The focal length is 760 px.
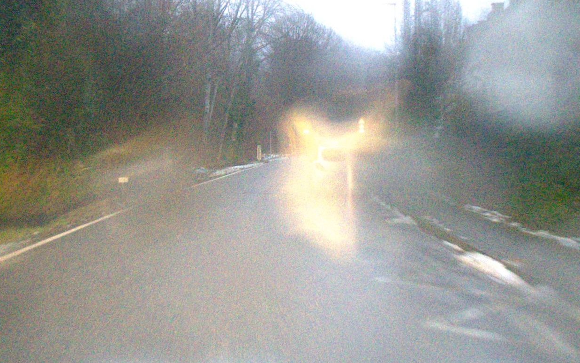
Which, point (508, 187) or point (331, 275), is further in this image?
point (508, 187)

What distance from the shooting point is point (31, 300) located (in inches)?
290

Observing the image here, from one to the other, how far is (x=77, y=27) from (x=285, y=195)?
7497 mm

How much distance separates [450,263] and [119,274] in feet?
14.2

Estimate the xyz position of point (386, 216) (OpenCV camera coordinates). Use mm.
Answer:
(2119, 731, 16960)

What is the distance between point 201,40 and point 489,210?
538 inches

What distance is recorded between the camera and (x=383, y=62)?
39.2 metres

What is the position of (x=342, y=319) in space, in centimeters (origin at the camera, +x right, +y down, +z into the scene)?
(46, 116, 682)

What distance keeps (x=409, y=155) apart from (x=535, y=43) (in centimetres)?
689

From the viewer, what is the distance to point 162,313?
7.06 meters

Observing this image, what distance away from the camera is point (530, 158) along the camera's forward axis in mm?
12793

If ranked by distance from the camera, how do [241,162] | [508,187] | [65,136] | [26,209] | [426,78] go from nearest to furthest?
1. [508,187]
2. [26,209]
3. [65,136]
4. [426,78]
5. [241,162]

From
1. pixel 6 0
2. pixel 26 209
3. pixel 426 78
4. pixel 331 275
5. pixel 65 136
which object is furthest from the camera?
pixel 426 78

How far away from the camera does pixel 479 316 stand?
712cm

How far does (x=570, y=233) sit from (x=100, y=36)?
1676 cm

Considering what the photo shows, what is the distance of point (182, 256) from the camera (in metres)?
10.4

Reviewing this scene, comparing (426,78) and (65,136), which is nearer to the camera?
(65,136)

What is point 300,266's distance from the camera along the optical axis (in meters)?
9.69

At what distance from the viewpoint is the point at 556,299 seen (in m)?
7.84

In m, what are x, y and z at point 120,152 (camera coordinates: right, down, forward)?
(-6.07, -0.98, 26.83)

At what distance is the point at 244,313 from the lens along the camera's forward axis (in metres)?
7.21

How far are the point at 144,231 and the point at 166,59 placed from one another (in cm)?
1467
